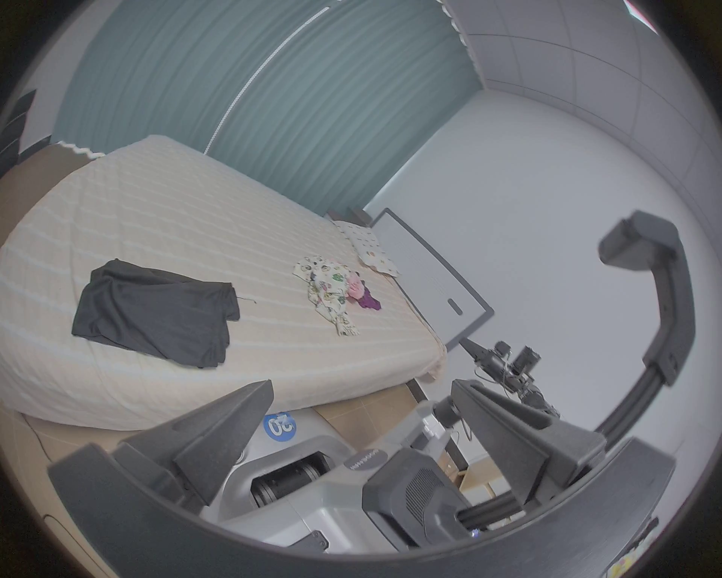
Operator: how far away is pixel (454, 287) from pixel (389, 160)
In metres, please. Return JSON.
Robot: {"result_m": 1.53}
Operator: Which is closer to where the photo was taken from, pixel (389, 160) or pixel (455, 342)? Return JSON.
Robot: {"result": "pixel (455, 342)"}
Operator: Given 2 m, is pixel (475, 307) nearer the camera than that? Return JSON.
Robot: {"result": true}
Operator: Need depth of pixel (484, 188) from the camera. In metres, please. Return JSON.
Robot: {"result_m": 1.37}
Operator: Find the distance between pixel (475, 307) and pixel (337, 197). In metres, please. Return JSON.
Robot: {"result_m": 1.71}
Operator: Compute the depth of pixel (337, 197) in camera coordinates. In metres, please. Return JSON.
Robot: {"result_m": 2.00}
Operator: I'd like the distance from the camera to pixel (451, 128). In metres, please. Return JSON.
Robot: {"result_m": 1.68}
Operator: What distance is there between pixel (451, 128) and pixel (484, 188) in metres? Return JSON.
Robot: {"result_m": 0.99}
